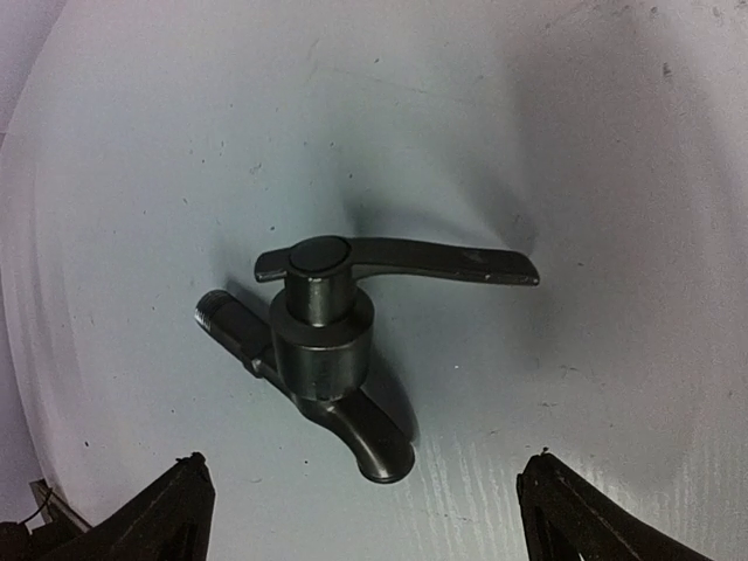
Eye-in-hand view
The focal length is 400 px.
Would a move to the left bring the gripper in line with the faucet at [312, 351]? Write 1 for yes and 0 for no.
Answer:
1
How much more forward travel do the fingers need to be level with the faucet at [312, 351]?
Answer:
approx. 23 mm
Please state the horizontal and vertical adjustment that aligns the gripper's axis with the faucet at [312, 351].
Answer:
left by 16 mm and up by 25 mm
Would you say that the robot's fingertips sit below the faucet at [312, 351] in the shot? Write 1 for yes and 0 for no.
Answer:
1
